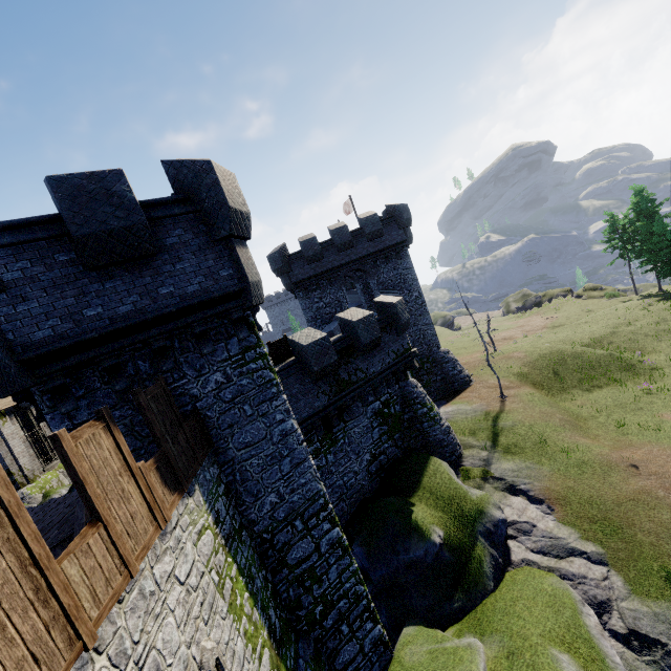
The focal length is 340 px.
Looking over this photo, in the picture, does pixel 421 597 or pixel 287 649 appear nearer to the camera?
pixel 287 649

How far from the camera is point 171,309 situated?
7777 mm

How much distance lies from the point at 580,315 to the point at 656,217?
13197 millimetres

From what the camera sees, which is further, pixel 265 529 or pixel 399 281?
pixel 399 281

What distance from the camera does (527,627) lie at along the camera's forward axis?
10.1 metres

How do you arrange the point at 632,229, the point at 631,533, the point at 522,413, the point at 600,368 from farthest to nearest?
the point at 632,229 → the point at 600,368 → the point at 522,413 → the point at 631,533

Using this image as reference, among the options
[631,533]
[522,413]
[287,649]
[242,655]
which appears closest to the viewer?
[242,655]

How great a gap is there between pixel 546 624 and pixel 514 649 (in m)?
1.33

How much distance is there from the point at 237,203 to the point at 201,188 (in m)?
0.91

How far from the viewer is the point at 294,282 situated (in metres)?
26.3

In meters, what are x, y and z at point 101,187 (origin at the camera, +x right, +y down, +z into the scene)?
(-4.78, -3.03, 6.84)

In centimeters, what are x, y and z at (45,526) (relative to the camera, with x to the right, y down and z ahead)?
(-585, 386, 677)

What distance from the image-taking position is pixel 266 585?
853 centimetres

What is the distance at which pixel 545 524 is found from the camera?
46.0 feet

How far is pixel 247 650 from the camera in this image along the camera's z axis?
6574 mm

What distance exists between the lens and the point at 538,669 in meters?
8.64

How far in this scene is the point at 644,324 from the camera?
3008cm

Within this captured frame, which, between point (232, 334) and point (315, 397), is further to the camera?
point (315, 397)

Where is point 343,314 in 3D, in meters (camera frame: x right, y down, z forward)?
(0.41, -1.11, 17.34)

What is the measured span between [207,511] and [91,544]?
3202 mm

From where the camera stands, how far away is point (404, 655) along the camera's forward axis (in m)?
10.6

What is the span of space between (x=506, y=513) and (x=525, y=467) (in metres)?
2.96

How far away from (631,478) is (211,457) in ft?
56.3
